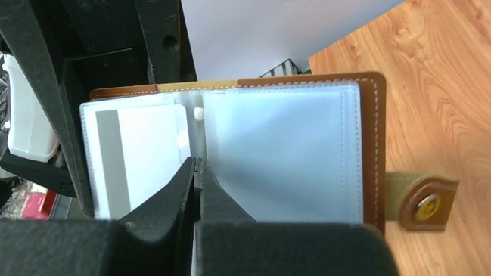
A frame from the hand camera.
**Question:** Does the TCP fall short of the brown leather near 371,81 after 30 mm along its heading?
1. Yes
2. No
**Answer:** 2.

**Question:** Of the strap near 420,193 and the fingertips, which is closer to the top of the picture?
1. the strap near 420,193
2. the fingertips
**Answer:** 2.

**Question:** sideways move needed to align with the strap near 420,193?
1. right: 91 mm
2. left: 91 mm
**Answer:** 1.

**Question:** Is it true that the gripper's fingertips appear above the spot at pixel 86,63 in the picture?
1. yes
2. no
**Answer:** 2.

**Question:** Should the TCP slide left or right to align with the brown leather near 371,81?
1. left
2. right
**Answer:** 2.

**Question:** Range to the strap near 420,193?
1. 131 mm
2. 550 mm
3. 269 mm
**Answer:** 1.

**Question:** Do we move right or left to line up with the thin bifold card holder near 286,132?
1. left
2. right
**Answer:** 2.

